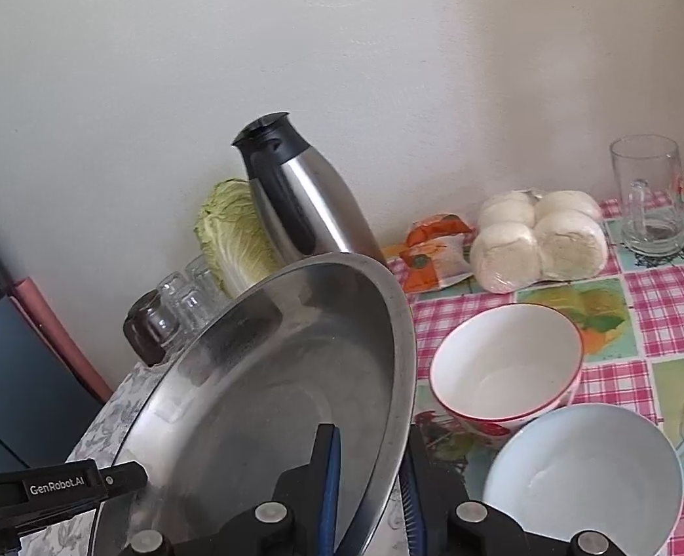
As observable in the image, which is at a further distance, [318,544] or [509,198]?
[509,198]

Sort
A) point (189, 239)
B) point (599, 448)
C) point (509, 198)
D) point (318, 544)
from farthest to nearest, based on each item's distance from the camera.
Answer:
point (189, 239) → point (509, 198) → point (599, 448) → point (318, 544)

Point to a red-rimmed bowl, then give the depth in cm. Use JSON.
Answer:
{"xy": [507, 361], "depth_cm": 31.6}

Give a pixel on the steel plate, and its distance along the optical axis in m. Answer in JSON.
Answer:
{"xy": [261, 440], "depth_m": 0.178}

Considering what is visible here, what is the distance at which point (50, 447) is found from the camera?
113.9 centimetres

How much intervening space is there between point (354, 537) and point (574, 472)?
0.187m

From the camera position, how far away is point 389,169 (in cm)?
61.6

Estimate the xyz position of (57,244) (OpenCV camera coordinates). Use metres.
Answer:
(-0.918, -0.142, 1.066)

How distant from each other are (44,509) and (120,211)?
91.6 centimetres

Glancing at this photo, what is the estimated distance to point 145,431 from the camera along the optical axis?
0.748 feet

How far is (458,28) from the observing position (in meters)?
0.456

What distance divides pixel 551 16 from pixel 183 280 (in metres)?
0.828

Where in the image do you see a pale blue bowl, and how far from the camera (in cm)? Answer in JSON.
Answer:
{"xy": [582, 479], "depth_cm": 18.8}

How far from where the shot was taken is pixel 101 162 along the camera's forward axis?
0.809 m

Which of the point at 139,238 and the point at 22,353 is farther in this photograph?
the point at 22,353

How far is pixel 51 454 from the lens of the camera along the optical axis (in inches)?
44.48

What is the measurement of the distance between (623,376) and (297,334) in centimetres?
25.4

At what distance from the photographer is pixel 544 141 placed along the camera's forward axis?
1.652 ft

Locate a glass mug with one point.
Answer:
(648,197)

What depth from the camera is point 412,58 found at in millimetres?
503

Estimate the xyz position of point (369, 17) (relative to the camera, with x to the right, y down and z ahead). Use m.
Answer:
(0.032, -0.374, 0.486)
